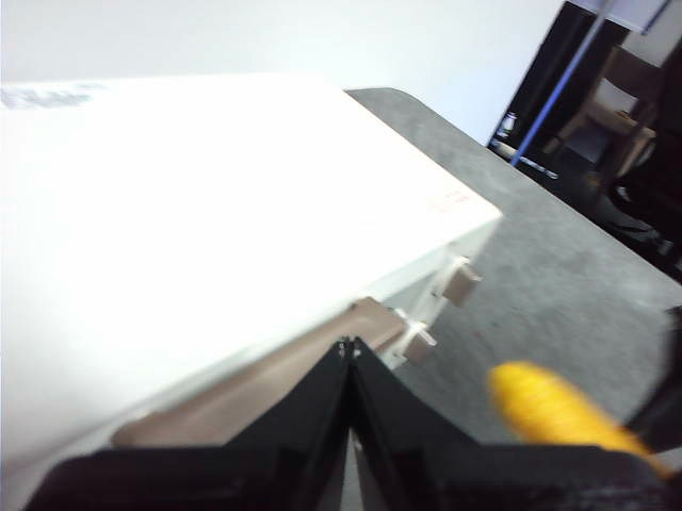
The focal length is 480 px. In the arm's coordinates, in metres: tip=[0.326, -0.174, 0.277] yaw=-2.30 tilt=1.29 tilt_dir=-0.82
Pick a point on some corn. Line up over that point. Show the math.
Corn: at (558, 404)
Spot straight below the gripper: (301, 485)
Offset right in the image ≈ 0.123 m
Offset up in the image ≈ 0.060 m
Image right, in the arm's axes = (cos(yaw), sin(yaw)) = (cos(-2.30), sin(-2.30)) = (-0.666, -0.746)
Image up, in the arm's axes = (-sin(yaw), cos(yaw)) = (0.746, -0.666)
Move = offset right * image right + offset up * image up = 0.123 * (-0.666, -0.746) + 0.060 * (0.746, -0.666) = (-0.037, -0.132) m
New position = tip + move = (0.326, -0.174) + (-0.037, -0.132) = (0.289, -0.306) m
Length of the move = sqrt((-0.037)^2 + (-0.132)^2) = 0.137 m
Lined up before moving (within 0.02 m)? 0.137 >= 0.02, so no
